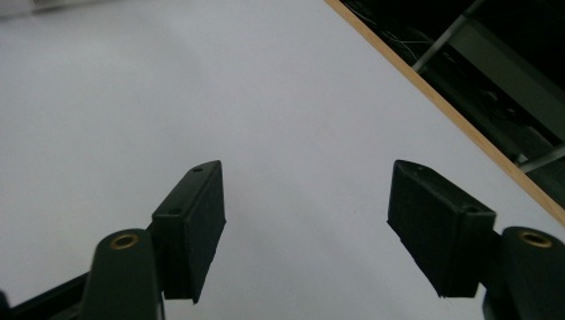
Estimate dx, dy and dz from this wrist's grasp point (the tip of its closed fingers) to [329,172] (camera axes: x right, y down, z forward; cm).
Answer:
(3.4, 0.5, 15.1)

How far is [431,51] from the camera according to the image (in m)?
1.537

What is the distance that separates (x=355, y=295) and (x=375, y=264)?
0.106ft

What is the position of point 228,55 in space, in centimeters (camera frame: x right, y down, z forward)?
(-5.4, -10.5, 29.1)

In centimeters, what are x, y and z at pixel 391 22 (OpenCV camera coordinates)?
(68.2, -86.1, 180.2)

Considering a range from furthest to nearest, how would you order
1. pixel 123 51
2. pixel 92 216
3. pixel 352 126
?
pixel 352 126 > pixel 123 51 > pixel 92 216

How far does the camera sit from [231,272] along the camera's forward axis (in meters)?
0.193

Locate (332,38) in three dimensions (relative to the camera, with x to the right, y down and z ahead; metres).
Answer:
(0.065, -0.157, 0.372)

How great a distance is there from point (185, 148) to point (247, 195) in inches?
2.36

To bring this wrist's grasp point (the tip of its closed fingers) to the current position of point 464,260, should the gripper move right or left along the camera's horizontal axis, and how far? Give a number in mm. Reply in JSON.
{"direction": "right", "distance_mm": 35}

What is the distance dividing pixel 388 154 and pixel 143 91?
0.787 feet

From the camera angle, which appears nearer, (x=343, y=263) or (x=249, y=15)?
(x=343, y=263)

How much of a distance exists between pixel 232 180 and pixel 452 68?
2113 millimetres

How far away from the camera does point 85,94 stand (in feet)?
0.716

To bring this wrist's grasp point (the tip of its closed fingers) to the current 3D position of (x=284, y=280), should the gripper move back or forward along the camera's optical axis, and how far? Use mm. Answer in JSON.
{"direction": "forward", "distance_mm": 91}

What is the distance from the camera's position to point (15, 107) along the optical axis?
196mm

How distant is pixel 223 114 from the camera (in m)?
0.254

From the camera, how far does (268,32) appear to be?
33.1 centimetres

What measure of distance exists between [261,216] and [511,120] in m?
2.178

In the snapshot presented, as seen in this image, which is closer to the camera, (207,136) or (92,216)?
(92,216)

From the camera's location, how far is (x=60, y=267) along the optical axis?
0.534 ft

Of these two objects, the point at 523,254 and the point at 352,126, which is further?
the point at 352,126

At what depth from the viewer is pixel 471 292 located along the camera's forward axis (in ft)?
0.234

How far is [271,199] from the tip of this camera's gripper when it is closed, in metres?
0.122

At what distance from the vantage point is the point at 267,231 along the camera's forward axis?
21.6 cm

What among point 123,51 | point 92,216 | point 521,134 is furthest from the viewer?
point 521,134
